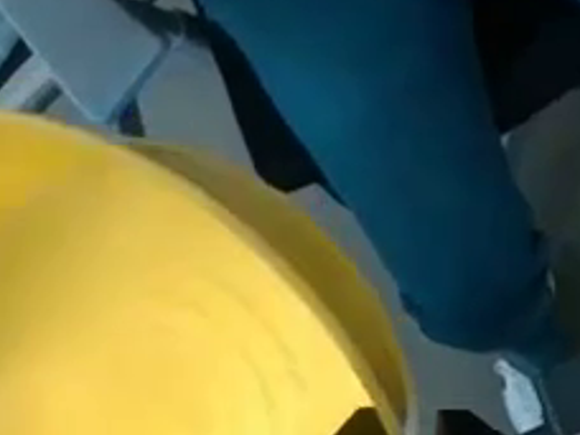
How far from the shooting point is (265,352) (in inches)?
5.50

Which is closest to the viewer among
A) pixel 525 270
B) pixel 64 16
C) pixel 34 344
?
pixel 34 344

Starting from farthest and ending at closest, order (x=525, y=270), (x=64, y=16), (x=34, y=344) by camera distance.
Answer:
(x=64, y=16)
(x=525, y=270)
(x=34, y=344)

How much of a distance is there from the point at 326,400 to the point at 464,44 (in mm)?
596

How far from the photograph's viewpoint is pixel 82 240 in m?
0.144

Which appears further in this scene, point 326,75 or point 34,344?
point 326,75

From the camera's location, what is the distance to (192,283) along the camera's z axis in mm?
141

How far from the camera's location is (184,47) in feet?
3.040

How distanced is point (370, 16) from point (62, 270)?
55.6 cm

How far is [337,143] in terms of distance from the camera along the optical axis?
27.31 inches

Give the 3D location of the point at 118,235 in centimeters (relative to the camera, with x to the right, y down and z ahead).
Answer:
(-2.9, 0.3, 14.1)

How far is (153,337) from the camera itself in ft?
0.483

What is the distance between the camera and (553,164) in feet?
3.753

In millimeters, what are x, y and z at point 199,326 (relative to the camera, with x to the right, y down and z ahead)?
(-15, 19, 144)

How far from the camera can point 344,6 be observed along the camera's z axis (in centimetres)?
67.0

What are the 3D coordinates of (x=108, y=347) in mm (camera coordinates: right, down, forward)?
(-33, 24, 151)

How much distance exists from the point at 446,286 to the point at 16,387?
1.770 ft

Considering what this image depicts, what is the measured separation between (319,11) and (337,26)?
0.061ft

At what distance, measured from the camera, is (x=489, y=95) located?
759 mm

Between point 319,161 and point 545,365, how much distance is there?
1.132ft

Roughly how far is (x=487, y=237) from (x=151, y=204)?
54.9cm

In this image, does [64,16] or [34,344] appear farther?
[64,16]
